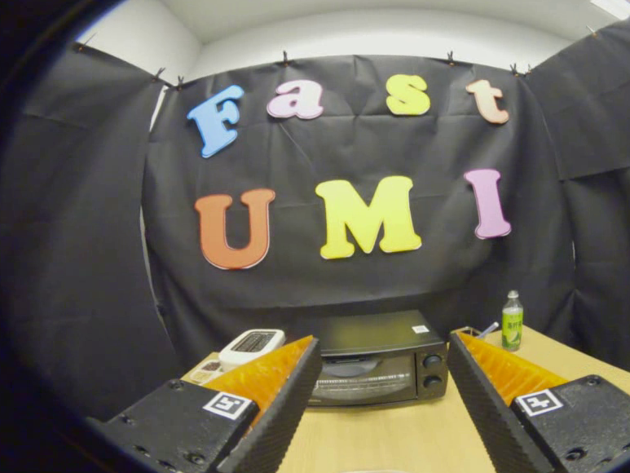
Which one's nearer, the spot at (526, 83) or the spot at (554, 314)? the spot at (554, 314)
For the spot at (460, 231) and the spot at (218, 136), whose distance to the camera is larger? the spot at (218, 136)
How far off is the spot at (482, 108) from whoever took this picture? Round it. 37 in
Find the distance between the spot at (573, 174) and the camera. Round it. 28 in
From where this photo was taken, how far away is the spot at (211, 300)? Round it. 36 in
